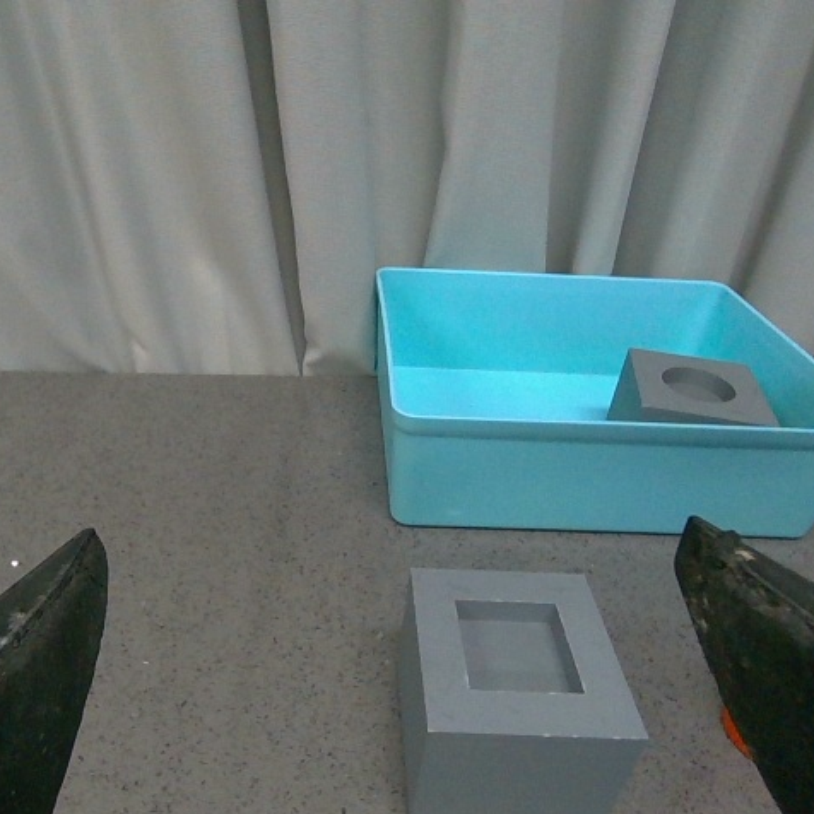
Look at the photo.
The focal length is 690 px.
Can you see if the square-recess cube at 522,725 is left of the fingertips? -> no
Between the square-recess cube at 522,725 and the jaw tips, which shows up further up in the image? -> the jaw tips
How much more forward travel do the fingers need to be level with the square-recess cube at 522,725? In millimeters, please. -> 101
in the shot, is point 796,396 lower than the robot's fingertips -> no
